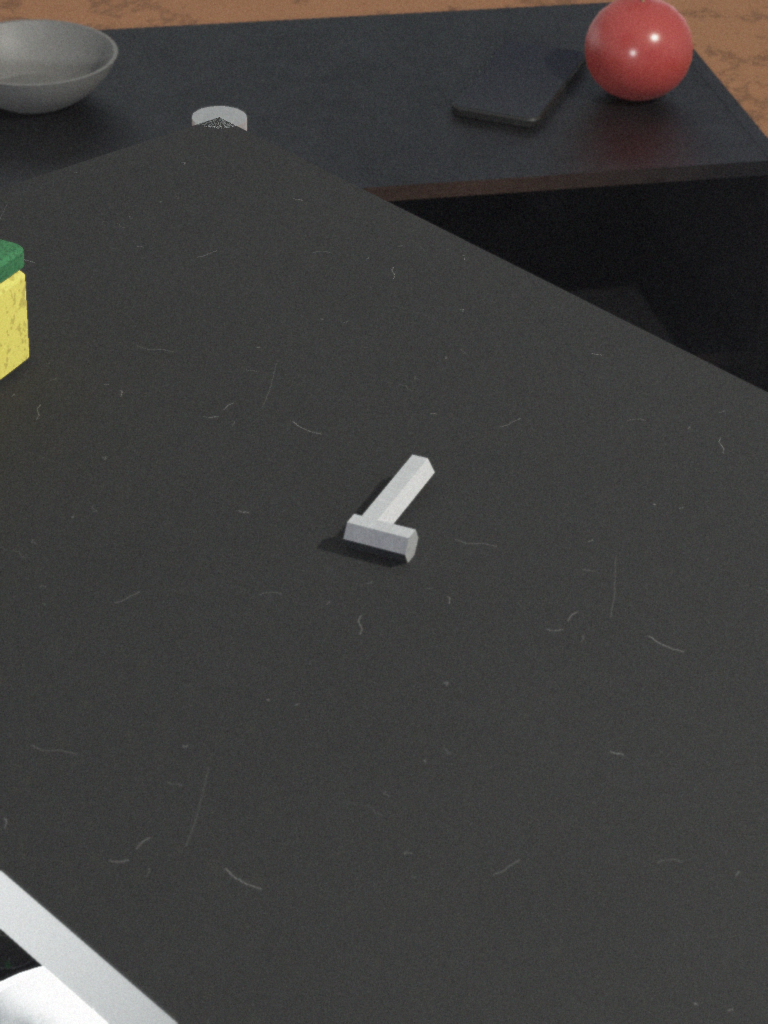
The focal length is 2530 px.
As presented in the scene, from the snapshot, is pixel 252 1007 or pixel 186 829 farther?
pixel 186 829

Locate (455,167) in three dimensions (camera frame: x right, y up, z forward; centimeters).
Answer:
(5.1, 24.7, 181.9)

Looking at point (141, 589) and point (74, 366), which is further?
point (74, 366)

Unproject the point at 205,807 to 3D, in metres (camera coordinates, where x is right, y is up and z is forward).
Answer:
(-0.034, -0.057, 0.484)

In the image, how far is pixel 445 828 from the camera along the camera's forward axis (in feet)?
1.579

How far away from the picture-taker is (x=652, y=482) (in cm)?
58.9

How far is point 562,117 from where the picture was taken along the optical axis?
1.900 m

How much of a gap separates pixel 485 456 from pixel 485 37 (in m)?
1.480

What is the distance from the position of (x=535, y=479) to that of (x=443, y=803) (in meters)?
0.122

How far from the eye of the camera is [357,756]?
499 millimetres

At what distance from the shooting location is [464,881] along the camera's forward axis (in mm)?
469

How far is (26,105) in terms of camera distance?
185.2 centimetres

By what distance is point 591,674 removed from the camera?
1.721ft

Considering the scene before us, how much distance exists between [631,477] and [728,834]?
0.424 feet

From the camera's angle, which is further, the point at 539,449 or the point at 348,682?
the point at 539,449

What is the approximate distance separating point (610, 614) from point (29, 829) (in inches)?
5.44

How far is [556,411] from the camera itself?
61.6cm

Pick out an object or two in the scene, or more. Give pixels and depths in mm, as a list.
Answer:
- hex key (386,511): 564 mm
